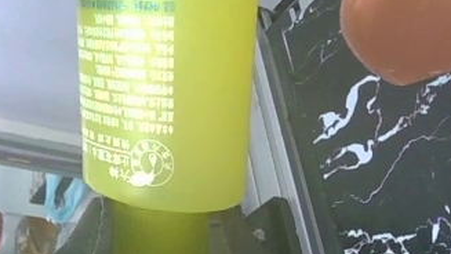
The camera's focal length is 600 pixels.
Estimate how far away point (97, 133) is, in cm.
12.7
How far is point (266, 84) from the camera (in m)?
0.573
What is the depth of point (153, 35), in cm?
11.5
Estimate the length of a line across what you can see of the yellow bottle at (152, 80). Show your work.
Actual span ≈ 3.6 cm
Opposite edges: (80, 80), (251, 80)
Span in the image = 251 - 80 = 171 px
